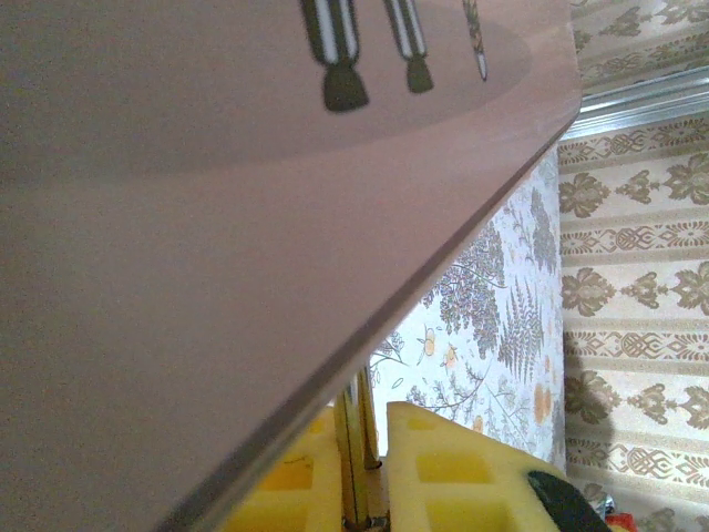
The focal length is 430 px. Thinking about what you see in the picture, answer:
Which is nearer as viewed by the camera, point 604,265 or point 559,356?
point 559,356

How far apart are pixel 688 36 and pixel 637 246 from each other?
0.826 ft

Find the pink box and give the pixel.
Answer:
(223, 222)

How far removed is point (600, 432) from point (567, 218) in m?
0.296

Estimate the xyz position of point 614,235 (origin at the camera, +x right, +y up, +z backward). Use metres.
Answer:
(0.354, 0.043, -0.592)

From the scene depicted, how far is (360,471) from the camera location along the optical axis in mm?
75

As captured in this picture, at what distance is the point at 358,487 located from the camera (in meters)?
0.074

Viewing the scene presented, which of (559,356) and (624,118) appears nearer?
(559,356)

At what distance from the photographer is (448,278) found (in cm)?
25.9

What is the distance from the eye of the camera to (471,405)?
0.914ft

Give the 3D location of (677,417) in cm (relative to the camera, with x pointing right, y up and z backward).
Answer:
(38.2, -18.0, -51.1)

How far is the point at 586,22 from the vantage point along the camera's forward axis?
1.579 feet

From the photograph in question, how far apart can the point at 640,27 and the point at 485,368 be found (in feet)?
1.474

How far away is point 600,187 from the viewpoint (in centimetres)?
61.4

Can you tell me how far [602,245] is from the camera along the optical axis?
23.52 inches

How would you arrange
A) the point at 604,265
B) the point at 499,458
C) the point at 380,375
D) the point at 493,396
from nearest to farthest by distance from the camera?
the point at 499,458, the point at 380,375, the point at 493,396, the point at 604,265

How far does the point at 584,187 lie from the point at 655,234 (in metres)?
0.114

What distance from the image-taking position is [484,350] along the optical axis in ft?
0.999
